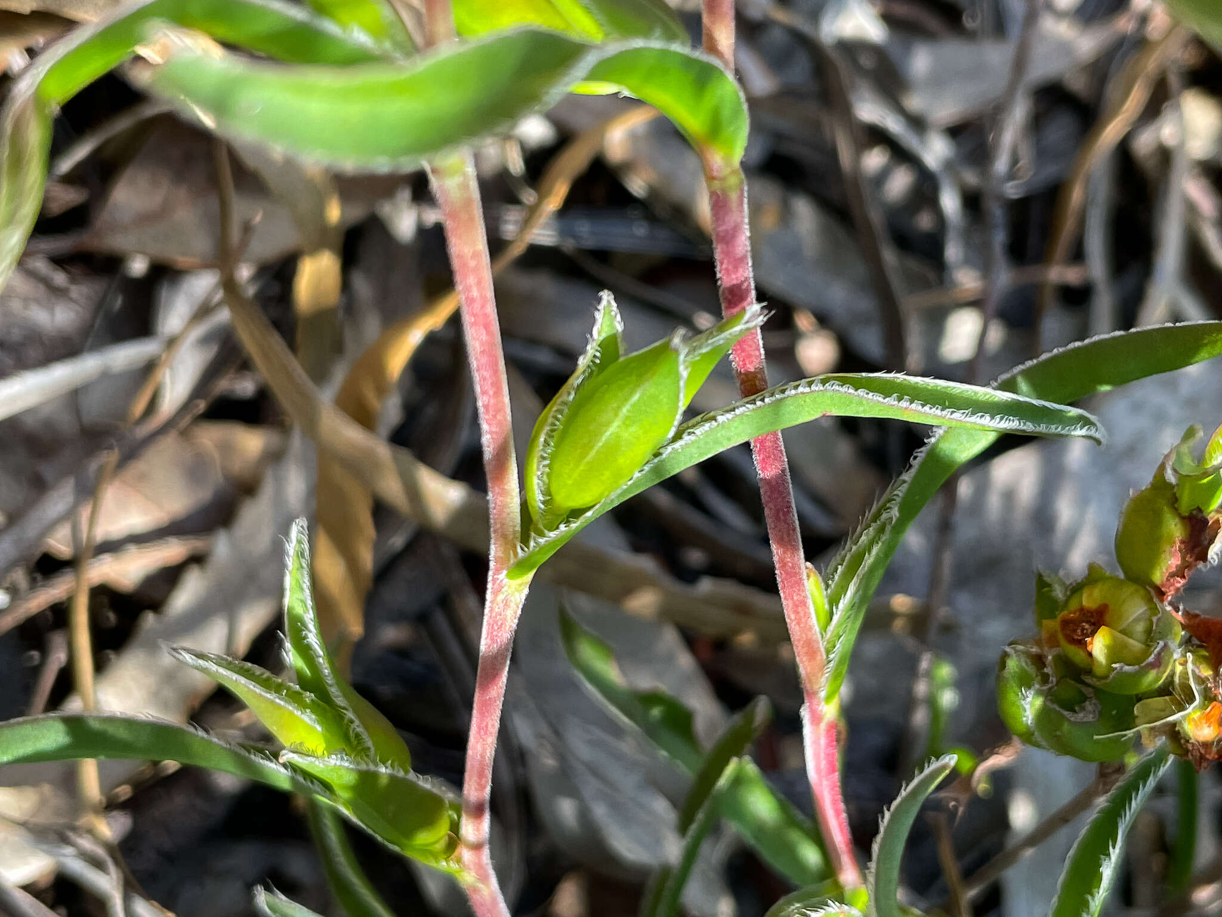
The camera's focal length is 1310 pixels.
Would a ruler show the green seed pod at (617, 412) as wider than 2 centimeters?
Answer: Nope
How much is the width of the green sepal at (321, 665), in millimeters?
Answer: About 4 millimeters
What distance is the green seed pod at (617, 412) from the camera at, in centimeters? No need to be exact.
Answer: About 9 centimeters
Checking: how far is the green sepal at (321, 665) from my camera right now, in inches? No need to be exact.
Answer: About 4 inches
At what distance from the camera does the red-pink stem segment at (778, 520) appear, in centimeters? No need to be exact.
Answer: About 11 centimeters
